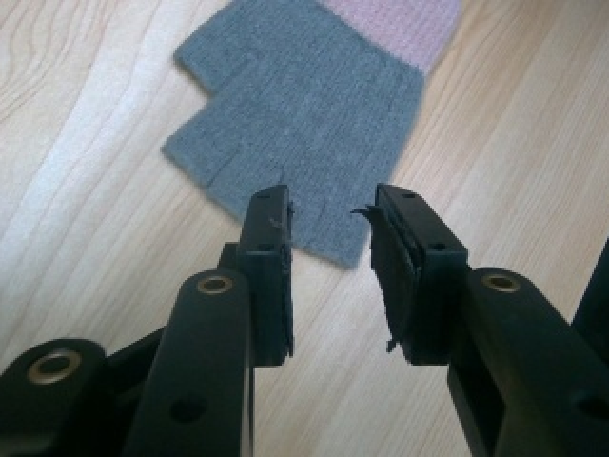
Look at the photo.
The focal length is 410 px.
**Question:** depth from camera for the point at (594,79)
A rough figure will do.
**Answer:** ~23cm

**Question:** How far is the point at (366,425) from where the picture was taken? A rough figure will do.
**Answer:** ~17cm

**Question:** Say how much deeper the point at (267,431) sits than the point at (221,322). A rough figure will do.
**Answer:** ~10cm

